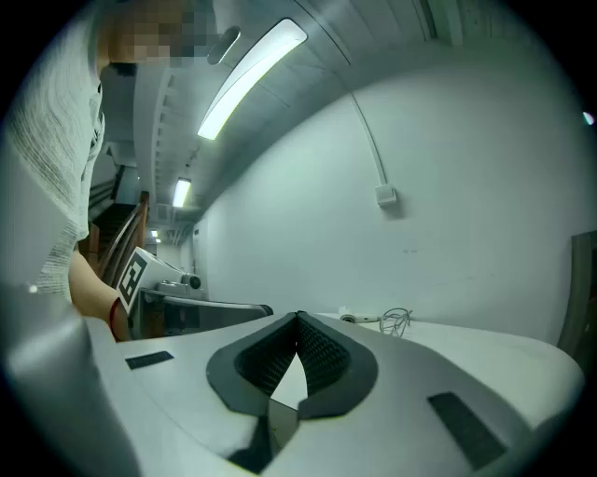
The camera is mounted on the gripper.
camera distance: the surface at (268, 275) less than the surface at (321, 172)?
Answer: No.
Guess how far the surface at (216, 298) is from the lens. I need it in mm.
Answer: 1874 millimeters.
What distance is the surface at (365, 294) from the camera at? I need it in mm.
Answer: 628 millimeters.
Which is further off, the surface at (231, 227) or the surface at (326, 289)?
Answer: The surface at (231, 227).
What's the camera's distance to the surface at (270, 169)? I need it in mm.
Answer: 1169 millimeters.
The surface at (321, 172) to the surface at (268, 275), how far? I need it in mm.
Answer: 857 millimeters.
